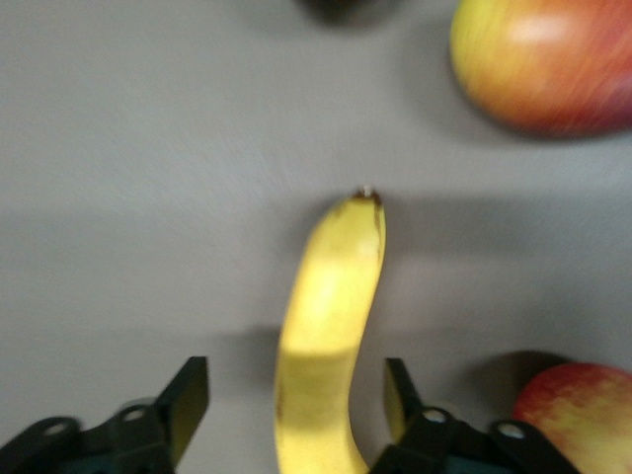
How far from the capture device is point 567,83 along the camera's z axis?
0.139 metres

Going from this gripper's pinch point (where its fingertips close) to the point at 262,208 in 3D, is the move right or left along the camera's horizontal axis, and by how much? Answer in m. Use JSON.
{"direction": "left", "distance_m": 0.019}

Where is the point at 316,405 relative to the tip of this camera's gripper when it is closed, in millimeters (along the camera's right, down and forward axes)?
(9, 11, 7)

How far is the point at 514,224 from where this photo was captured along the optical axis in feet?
0.623

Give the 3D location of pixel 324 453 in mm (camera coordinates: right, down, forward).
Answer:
(2, 98, 175)

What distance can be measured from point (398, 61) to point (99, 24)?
15.5cm

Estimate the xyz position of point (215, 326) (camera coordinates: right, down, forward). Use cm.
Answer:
(-5.6, 4.6, 20.8)

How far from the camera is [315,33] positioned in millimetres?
187

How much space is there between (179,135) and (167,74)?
0.032 metres

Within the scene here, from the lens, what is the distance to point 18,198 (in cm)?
20.9

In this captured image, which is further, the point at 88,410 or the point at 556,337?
the point at 88,410

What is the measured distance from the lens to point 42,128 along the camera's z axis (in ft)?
0.670

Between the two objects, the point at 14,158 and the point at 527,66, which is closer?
the point at 527,66

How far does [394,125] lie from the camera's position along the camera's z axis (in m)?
0.190

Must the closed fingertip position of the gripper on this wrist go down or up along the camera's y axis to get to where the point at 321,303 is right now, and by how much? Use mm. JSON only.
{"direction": "up", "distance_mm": 34}

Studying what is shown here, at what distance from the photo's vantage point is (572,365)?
18.0 cm

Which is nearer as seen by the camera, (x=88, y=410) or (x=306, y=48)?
(x=306, y=48)

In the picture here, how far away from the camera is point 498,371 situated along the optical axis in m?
0.199

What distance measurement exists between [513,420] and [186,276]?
0.540 ft

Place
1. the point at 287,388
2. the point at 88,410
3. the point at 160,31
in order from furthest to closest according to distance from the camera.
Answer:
the point at 88,410 > the point at 160,31 > the point at 287,388

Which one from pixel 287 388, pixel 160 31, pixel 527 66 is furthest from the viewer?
pixel 160 31

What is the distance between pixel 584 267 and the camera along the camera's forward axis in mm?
190

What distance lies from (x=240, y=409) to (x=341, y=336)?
0.277ft

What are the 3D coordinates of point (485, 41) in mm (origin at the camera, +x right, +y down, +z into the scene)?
(64, -76, 145)

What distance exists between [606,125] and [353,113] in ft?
0.349

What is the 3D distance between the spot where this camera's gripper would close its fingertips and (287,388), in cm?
1.0

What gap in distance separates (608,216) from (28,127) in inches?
11.95
